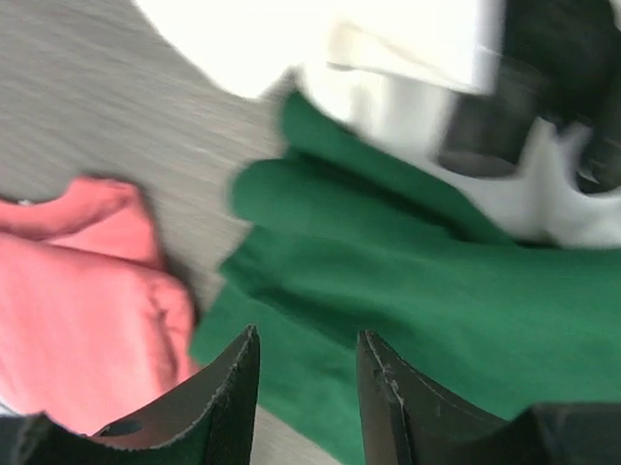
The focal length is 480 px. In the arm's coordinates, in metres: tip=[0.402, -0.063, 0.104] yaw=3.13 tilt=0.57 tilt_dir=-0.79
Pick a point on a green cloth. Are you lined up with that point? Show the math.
Green cloth: pixel (362, 242)
Where the gripper would land: (381, 251)
Offset right in the image ≈ 0.000 m
Offset up in the image ≈ 0.014 m
Image right, in the arm's axes = (cos(yaw), sin(yaw)) = (cos(3.13), sin(3.13)) = (-1.000, 0.012)
Image up, in the arm's axes = (-sin(yaw), cos(yaw)) = (-0.012, -1.000)
Move = offset right × image right + offset up × image up = 0.000 × (-1.000, 0.012) + 0.014 × (-0.012, -1.000) = (0.000, -0.014) m
New position = tip + move = (0.402, -0.063) + (0.000, -0.014) = (0.402, -0.077) m
Distance to move = √(0.000² + (-0.014)²) = 0.014 m
Lined up (within 0.02 m)? 0.014 < 0.02, so yes
